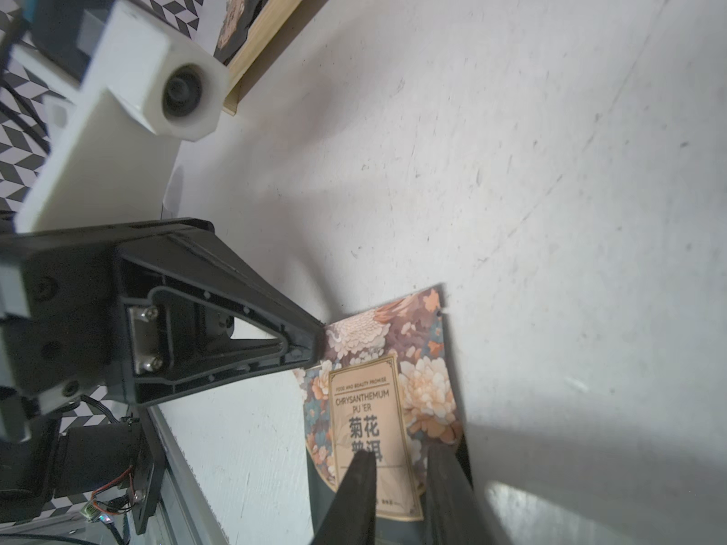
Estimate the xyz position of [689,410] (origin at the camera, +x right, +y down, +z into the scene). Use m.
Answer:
(0.066, 0.026, 0.058)

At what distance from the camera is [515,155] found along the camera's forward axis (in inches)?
3.63

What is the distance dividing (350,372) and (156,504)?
283 mm

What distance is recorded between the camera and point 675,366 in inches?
2.37

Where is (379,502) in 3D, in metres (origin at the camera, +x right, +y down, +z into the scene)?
(0.006, 0.076, 0.105)

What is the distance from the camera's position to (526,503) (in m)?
0.07

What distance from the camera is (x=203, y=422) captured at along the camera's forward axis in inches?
8.91

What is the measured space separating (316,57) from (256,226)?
0.346 ft

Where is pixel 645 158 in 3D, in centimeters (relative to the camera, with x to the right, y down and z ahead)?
(6.7, -2.5, 7.0)

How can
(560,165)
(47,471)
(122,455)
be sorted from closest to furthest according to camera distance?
1. (560,165)
2. (47,471)
3. (122,455)

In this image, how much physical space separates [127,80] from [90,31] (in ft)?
0.06

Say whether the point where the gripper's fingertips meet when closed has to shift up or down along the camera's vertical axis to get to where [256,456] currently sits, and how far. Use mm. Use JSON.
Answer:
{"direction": "down", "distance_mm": 41}

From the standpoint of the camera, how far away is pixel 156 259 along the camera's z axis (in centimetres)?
12.5

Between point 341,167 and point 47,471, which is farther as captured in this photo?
point 47,471

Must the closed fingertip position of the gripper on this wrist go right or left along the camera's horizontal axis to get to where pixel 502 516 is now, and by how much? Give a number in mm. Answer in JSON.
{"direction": "right", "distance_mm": 33}

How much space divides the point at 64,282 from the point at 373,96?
140 millimetres

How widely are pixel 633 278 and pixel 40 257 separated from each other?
17.2cm

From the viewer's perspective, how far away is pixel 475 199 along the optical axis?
9.9 centimetres

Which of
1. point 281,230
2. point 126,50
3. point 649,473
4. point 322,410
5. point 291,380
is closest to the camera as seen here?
point 649,473

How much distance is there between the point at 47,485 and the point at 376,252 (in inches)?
14.65

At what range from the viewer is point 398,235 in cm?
12.0

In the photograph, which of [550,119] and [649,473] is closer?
[649,473]

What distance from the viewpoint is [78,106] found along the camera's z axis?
0.363ft

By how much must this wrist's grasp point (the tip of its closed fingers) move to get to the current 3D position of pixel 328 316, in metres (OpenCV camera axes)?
(-0.021, -0.034, 0.050)

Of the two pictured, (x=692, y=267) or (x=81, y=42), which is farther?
(x=81, y=42)

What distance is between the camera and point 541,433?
7.6 cm

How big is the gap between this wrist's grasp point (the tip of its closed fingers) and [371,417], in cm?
2.2
